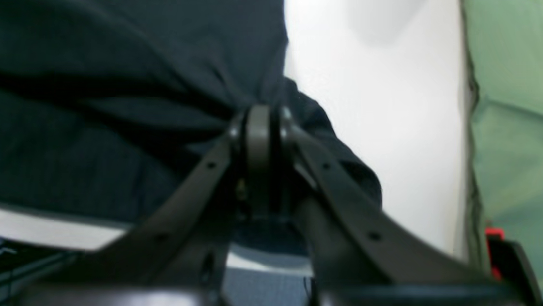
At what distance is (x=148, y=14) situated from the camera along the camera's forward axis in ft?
0.550

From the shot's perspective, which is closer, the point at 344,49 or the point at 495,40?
the point at 344,49

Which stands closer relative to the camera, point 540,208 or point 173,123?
point 173,123

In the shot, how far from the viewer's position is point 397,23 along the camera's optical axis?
27.1cm

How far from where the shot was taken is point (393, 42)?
0.263 m

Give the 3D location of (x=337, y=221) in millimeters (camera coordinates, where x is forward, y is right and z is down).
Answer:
(64, 16, 17)

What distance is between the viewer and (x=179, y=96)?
15.5 cm

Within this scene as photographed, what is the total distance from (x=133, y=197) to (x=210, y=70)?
0.087 metres

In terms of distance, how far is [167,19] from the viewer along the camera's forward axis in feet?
0.559

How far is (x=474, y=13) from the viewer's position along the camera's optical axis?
1.036ft

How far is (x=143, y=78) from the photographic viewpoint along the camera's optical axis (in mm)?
148

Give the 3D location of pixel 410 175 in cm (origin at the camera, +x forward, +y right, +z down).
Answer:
(23.7, 12.4, 2.0)

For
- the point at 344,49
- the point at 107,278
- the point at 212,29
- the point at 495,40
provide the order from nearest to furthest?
the point at 107,278, the point at 212,29, the point at 344,49, the point at 495,40

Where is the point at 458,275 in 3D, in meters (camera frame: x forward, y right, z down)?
(0.048, 0.034, 0.022)

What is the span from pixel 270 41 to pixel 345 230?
163 millimetres

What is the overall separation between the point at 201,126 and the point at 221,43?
0.063 meters

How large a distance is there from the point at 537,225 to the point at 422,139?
6.81 inches

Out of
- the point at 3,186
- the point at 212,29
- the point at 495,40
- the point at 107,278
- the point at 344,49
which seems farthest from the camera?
the point at 495,40

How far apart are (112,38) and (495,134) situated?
0.362 meters

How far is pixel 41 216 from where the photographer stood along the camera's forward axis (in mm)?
132

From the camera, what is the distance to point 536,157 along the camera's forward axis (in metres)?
0.302

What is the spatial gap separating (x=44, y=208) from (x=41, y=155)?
2.7 cm
